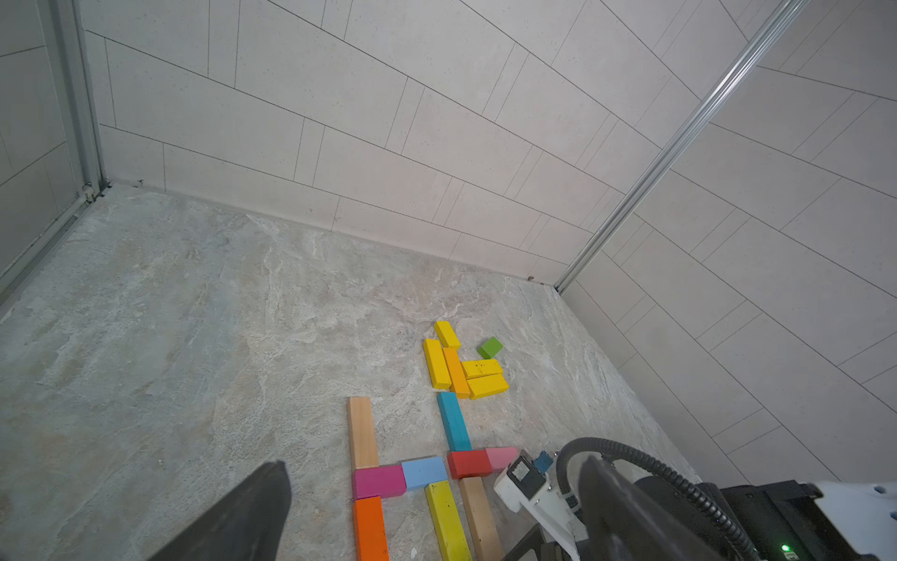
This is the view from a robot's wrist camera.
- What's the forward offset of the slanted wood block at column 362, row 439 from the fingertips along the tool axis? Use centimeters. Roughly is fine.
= 20
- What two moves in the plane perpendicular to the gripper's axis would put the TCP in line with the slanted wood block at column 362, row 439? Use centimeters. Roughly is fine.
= left by 9; down by 23
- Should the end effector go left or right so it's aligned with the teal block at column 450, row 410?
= right
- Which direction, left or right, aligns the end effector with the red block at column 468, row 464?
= right
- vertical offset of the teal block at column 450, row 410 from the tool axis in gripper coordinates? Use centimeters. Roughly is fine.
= down by 27
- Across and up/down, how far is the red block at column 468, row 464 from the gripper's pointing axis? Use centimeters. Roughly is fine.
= right by 4; down by 30
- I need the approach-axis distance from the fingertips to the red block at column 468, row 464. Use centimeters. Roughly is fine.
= 22
